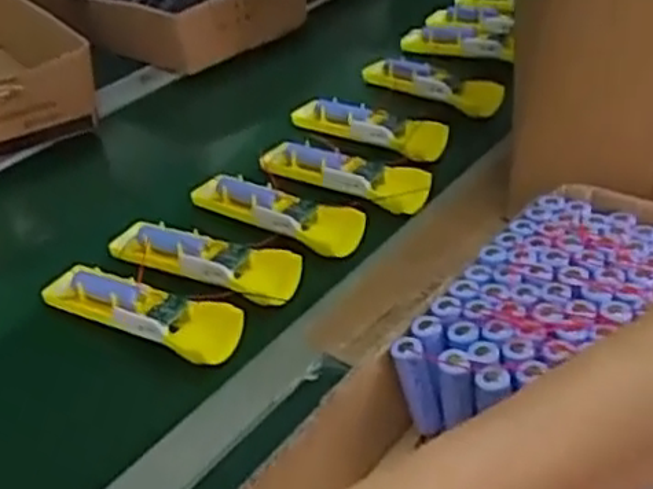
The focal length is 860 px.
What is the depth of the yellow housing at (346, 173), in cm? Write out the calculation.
Edge pixels: (259, 157), (428, 197)
Actual span ≈ 15.2 cm
Apparent span = sqrt((428 - 259)^2 + (197 - 157)^2) = 174 px
Distance = focal length * actual span / apparent span = 860 * 15.2 / 174 = 75.1 cm
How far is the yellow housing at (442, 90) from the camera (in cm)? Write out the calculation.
Edge pixels: (365, 67), (501, 106)
Actual span ≈ 14.7 cm
Apparent span = sqrt((501 - 365)^2 + (106 - 67)^2) = 141 px
Distance = focal length * actual span / apparent span = 860 * 14.7 / 141 = 89.7 cm
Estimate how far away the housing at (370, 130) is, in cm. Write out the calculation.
Edge pixels: (292, 111), (446, 146)
Actual span ≈ 15.1 cm
Apparent span = sqrt((446 - 292)^2 + (146 - 111)^2) = 158 px
Distance = focal length * actual span / apparent span = 860 * 15.1 / 158 = 82.2 cm
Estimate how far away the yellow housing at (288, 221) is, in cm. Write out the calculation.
Edge pixels: (191, 190), (363, 237)
Actual span ≈ 14.8 cm
Apparent span = sqrt((363 - 191)^2 + (237 - 190)^2) = 178 px
Distance = focal length * actual span / apparent span = 860 * 14.8 / 178 = 71.5 cm
